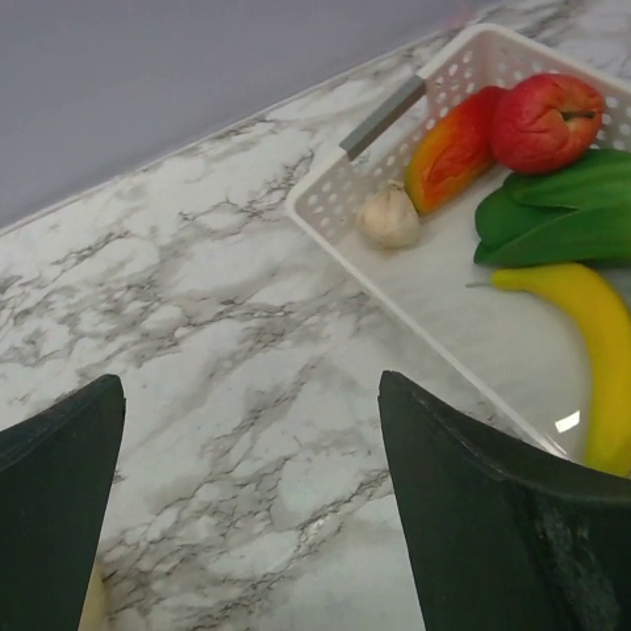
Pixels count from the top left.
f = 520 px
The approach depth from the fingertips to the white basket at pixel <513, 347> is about 5.5 in.
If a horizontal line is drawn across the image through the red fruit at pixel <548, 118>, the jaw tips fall below it.
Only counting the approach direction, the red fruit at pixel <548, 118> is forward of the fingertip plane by 9.0 in.
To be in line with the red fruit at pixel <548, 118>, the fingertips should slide 7.4 in right.
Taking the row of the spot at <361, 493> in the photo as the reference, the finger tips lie above it.
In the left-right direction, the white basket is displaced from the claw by 7.2 in right.
